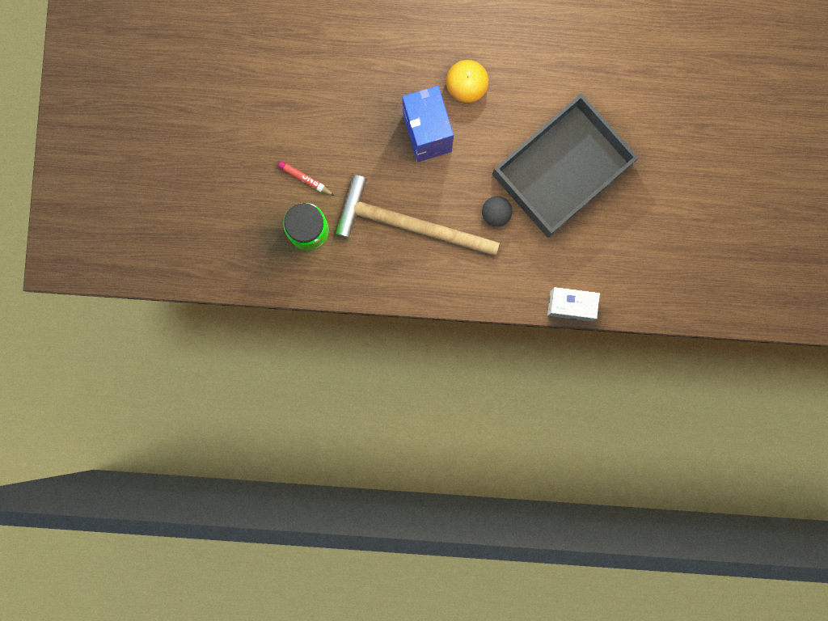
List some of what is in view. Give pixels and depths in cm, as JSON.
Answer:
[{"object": "bin", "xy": [564, 165], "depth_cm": 269.5}]

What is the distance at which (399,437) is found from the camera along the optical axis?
11.258 ft

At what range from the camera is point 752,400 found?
343.5cm

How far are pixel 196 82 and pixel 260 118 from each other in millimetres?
134

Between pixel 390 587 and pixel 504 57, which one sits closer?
pixel 504 57

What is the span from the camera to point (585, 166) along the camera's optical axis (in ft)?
8.84

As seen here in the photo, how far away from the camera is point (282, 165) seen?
105.71 inches

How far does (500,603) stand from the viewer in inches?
134.06

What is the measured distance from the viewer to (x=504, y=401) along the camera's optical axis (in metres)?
3.44

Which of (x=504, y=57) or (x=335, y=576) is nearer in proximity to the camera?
(x=504, y=57)

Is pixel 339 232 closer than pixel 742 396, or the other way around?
pixel 339 232

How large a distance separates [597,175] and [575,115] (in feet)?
0.38

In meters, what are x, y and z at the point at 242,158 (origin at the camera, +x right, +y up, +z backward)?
(-0.308, 0.274, -2.700)

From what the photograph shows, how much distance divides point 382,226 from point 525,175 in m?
0.27

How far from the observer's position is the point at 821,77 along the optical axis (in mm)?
2707

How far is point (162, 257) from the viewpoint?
105.83 inches

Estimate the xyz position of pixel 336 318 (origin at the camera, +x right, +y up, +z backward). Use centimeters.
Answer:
(-17.7, -2.0, -345.0)

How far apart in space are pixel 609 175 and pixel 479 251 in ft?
0.89
